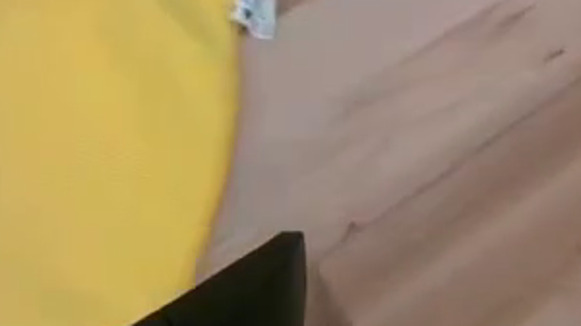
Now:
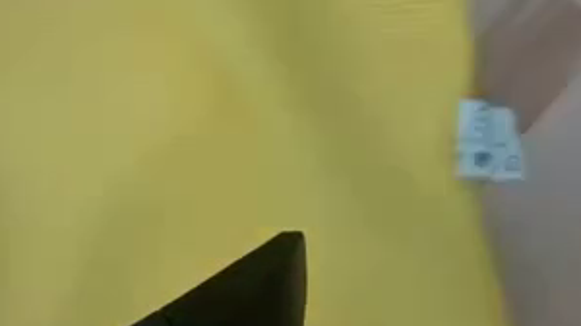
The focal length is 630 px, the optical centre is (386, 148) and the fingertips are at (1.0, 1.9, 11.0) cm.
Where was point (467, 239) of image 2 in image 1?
[224, 59]
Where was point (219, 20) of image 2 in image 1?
out of view
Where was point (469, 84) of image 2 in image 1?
out of view
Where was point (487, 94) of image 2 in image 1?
out of view
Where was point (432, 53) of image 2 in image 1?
out of view
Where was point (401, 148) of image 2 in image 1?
out of view
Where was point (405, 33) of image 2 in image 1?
out of view
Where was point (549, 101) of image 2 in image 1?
[299, 3]
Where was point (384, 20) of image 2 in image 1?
out of view
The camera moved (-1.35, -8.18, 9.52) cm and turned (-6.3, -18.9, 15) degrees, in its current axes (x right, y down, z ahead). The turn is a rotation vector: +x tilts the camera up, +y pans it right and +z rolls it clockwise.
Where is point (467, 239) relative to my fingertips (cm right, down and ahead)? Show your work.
Same point in image 1: (224, 59)
Lens distortion: small
Without the rotation = (224, 59) rotated by (6.3, 18.9, -15) degrees = (406, 9)
Disparity in y = 9 - 239 = -230 px
Pixels from centre = 9 - 148 = -139 px
Depth = (focal length · move down - pixels from centre · move ahead) / disparity = (630 · (-8.18) - (-139) · 9.52) / (-230) = (-5153.4 - (-1323.28)) / (-230) = -3830.12 / (-230) = 16.7 cm
Right of the camera = (x - centre x) · depth / focal length = (467 - 386) · 16.7 / 630 = 2.1 cm
Down from the camera = (y - centre y) · depth / focal length = (239 - 148) · 16.7 / 630 = 2.4 cm
From the fingertips = (right, down, depth) - fingertips = (2.1, 2.4, 16.7) - (1.0, 1.9, 11.0) = (1.1, 0.5, 5.7) cm
Would closing now pinch that exact spot? no
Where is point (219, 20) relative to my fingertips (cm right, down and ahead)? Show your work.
Same point in image 1: out of view, so can't triangulate
Depth ≈ 17.6 cm
Right of the camera = (x - centre x) · depth / focal length = (219 - 386) · 17.6 / 630 = -4.7 cm
Down from the camera = (y - centre y) · depth / focal length = (20 - 148) · 17.6 / 630 = -3.6 cm
From the fingertips = (right, down, depth) - fingertips = (-4.7, -3.6, 17.6) - (1.0, 1.9, 11.0) = (-5.7, -5.5, 6.6) cm
Would closing now pinch that exact spot? no
